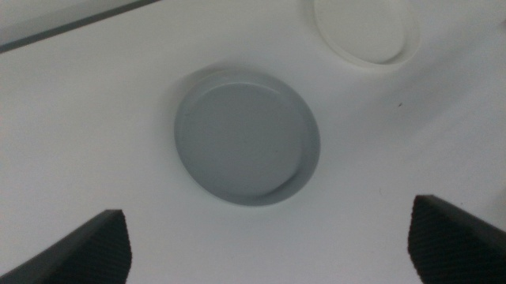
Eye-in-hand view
In the real world, how wide is the grey bowl at 247,136? Tell me briefly. The grey bowl at 247,136 measures 18.7cm across.
The grey bowl at 247,136 is how far from the white bowl at 364,28? Tell me briefly. The estimated distance from the grey bowl at 247,136 to the white bowl at 364,28 is 29.0cm.
What's the depth to the grey bowl at 247,136? Tell me briefly. Seen from the camera, the grey bowl at 247,136 lies at a depth of 45.3cm.
